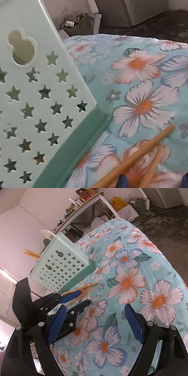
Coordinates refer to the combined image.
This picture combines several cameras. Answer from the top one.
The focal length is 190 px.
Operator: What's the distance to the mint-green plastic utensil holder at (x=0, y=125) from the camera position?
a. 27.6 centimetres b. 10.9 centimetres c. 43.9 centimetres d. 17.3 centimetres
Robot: b. 10.9 centimetres
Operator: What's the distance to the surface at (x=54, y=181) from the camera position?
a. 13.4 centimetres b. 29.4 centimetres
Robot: a. 13.4 centimetres
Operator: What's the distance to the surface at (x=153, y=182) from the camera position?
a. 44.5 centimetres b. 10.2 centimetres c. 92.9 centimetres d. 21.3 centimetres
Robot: b. 10.2 centimetres
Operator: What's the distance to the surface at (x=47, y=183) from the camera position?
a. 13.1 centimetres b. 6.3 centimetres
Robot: a. 13.1 centimetres
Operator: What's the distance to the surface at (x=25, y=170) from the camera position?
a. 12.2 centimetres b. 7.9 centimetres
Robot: a. 12.2 centimetres
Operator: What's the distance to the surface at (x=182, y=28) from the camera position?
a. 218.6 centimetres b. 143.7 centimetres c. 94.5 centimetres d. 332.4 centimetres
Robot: b. 143.7 centimetres
